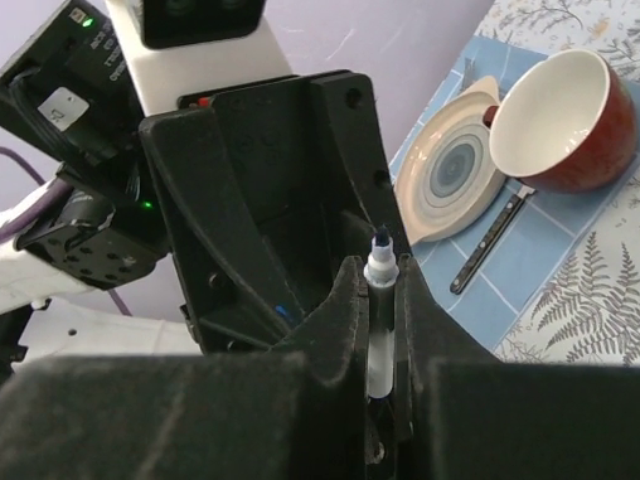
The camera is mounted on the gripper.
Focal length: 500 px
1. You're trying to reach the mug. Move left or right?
Right
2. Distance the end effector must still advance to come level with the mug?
Roughly 232 mm
